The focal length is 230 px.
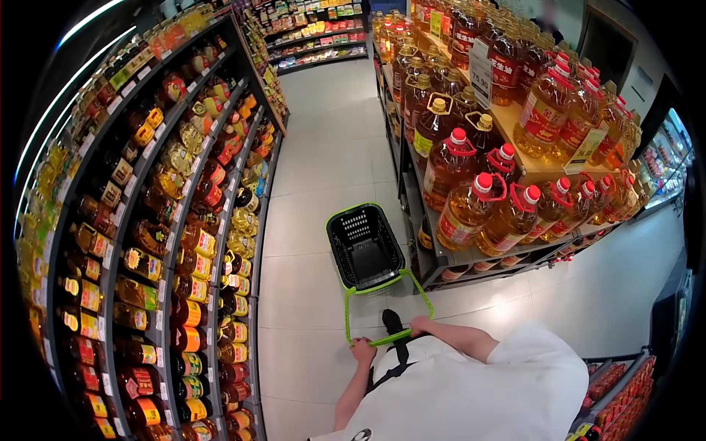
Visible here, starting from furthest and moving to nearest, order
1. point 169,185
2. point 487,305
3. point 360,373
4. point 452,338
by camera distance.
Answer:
point 487,305 → point 169,185 → point 360,373 → point 452,338

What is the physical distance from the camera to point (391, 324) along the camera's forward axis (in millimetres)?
1398

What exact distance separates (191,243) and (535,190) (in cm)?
164.0

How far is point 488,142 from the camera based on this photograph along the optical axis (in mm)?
679

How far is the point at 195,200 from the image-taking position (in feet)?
3.812

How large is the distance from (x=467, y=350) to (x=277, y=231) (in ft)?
5.955

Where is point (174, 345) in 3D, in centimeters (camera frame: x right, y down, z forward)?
(-99.8, 69.6, 74.9)

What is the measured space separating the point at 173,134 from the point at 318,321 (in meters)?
1.726

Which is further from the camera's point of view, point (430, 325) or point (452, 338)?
point (430, 325)

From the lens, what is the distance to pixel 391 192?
1.972 m

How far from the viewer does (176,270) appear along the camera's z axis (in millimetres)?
1026

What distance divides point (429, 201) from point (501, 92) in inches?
22.07

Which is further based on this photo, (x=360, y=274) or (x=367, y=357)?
(x=360, y=274)

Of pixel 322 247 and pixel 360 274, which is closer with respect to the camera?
pixel 360 274

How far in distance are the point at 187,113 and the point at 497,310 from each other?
266.3cm

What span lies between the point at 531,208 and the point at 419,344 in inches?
19.98

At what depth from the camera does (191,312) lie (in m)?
0.935

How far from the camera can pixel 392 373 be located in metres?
0.449

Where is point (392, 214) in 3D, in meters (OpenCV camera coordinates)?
(0.270, -0.015, 1.797)

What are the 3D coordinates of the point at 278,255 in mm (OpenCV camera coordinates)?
(-678, 331, 1812)

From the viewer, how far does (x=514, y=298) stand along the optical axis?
144.4 cm

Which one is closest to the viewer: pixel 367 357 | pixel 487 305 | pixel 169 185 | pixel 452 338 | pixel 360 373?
pixel 452 338

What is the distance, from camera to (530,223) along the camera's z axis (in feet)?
1.760
